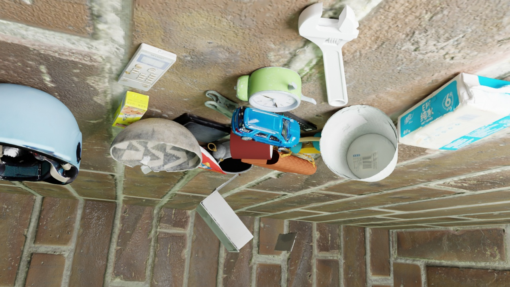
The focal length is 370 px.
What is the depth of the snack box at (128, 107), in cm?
71.2
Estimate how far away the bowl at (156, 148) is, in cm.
73.3
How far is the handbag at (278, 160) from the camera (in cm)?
89.7
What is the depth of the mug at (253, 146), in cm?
78.9
